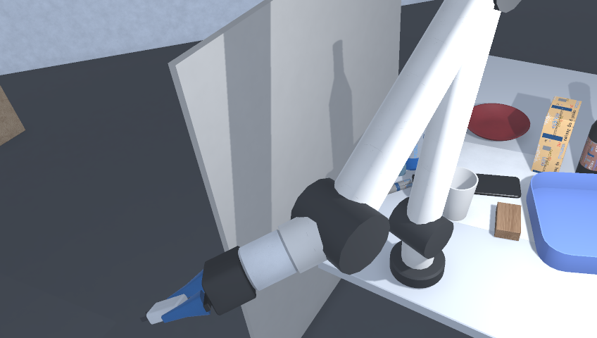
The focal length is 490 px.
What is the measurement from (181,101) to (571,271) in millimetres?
849

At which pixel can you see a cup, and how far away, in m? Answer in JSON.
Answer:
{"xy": [460, 197], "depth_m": 1.062}

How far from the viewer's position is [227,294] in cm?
57.1

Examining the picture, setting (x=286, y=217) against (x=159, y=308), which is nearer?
(x=159, y=308)

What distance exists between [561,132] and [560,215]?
0.621 ft

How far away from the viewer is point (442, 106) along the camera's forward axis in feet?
2.600

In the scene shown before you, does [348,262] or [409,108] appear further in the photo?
[409,108]

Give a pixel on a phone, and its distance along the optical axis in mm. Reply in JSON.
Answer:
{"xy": [498, 186], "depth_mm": 1181}

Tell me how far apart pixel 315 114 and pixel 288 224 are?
878 millimetres

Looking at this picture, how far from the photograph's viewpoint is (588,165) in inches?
45.05

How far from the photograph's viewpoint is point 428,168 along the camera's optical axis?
0.855 m

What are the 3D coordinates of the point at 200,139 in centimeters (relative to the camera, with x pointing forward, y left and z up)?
(104.6, 20.7, 6.3)

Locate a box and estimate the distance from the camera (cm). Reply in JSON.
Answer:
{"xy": [555, 134], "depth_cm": 112.9}

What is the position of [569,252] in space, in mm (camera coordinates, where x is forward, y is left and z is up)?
(1024, -561, -173)

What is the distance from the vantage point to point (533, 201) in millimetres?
1080

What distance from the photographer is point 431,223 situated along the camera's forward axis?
90.5 cm

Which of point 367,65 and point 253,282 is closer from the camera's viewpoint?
point 253,282

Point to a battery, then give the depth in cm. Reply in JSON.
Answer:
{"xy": [400, 186], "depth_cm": 120.2}

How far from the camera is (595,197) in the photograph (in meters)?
1.131

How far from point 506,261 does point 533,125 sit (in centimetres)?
50.2

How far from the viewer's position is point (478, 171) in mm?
1239
